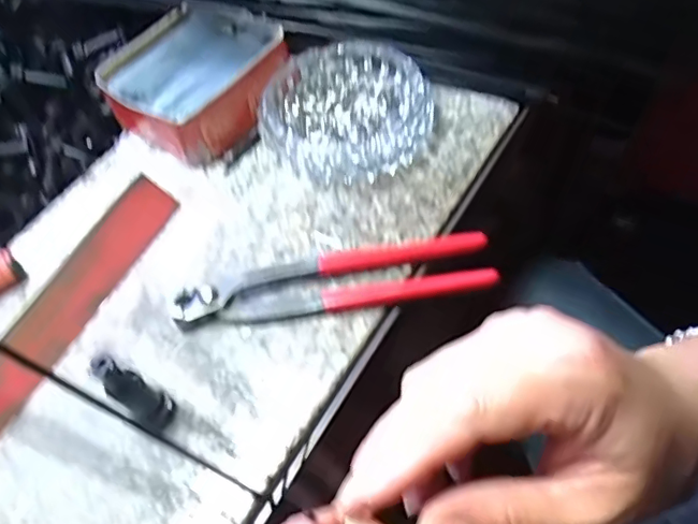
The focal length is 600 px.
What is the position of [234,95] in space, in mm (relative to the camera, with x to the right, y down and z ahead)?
(-86, -125, 447)

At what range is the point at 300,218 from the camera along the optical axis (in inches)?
16.25

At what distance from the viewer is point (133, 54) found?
46.2 cm

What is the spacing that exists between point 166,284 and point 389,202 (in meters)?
0.159

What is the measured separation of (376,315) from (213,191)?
6.27 inches

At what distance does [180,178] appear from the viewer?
0.447 meters

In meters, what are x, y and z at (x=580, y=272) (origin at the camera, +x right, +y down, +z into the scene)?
(0.211, 0.009, 0.544)

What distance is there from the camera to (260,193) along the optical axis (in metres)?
0.429

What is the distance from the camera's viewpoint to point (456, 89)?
467 millimetres

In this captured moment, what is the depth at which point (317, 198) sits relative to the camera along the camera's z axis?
16.52 inches

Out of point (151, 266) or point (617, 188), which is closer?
point (151, 266)

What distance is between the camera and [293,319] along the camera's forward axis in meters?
0.364

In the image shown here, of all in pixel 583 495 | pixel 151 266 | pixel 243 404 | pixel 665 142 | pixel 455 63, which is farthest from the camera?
pixel 665 142

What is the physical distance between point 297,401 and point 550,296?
0.290 m

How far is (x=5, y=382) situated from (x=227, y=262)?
15.1 cm

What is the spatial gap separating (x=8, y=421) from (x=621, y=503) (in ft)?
1.081

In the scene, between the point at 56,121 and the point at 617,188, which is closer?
the point at 56,121

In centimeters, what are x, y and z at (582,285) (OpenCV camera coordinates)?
(21.0, 2.1, 53.6)

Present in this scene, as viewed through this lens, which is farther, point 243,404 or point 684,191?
point 684,191

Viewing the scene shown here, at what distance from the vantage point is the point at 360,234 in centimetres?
40.3

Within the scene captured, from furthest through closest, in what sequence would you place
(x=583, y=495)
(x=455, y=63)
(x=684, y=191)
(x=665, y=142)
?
(x=684, y=191) → (x=665, y=142) → (x=455, y=63) → (x=583, y=495)

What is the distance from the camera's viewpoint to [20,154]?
438 millimetres

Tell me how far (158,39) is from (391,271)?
0.269 meters
